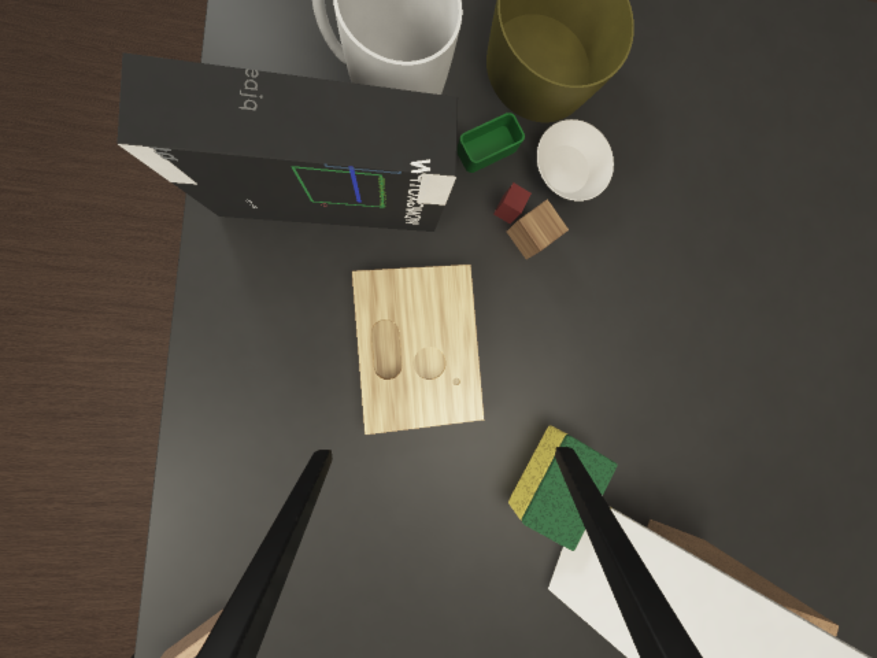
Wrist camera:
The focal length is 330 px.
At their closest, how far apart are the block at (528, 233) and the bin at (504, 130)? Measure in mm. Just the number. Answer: 66
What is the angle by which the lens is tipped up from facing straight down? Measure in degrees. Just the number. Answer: 8
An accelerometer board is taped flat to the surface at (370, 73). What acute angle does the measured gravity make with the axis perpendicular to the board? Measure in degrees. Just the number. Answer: 88
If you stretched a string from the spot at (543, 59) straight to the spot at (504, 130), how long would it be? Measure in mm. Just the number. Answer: 95
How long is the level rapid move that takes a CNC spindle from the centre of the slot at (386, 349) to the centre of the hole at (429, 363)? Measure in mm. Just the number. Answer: 44
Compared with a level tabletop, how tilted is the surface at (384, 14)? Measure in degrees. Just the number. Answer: 86
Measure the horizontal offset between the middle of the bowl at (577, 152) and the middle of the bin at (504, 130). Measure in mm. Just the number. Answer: 90
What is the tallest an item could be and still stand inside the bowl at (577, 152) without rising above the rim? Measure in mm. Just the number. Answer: 18
